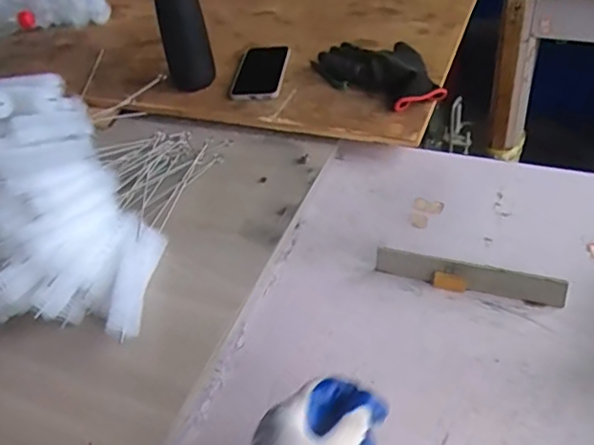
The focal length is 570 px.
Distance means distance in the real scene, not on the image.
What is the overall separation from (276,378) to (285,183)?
0.289 meters

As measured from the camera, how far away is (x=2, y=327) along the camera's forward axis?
2.093ft

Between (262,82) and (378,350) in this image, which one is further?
(262,82)

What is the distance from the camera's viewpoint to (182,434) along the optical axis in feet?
1.746

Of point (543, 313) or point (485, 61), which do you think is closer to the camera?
point (543, 313)

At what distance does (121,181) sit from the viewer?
72.3 centimetres

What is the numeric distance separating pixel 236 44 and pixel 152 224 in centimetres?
48.0

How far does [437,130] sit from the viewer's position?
1423 mm

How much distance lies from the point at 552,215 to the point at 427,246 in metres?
0.162

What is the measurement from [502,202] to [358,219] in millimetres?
187

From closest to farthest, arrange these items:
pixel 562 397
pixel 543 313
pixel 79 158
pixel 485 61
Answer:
pixel 562 397
pixel 543 313
pixel 79 158
pixel 485 61

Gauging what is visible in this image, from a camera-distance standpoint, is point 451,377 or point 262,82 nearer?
point 451,377

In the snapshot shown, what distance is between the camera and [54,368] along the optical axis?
1.901ft

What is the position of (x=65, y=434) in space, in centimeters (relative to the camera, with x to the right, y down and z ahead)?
(-21.4, 19.6, 52.1)

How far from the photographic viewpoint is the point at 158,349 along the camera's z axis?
1.872 feet

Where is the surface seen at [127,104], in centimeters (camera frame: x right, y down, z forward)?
(-27.7, -19.3, 92.3)

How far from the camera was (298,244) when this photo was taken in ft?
2.325

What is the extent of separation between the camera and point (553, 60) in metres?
1.775

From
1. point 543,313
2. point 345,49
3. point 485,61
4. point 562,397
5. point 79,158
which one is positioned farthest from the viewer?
point 485,61

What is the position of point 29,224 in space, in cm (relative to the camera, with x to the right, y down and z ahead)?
(-27.4, 0.2, 57.7)

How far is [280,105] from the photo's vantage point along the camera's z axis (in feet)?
2.861

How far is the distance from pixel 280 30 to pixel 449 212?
1.873 feet

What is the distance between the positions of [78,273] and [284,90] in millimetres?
455
